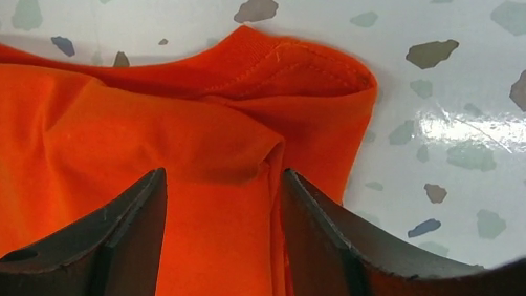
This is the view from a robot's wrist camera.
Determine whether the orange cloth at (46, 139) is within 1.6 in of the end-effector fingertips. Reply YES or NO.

NO

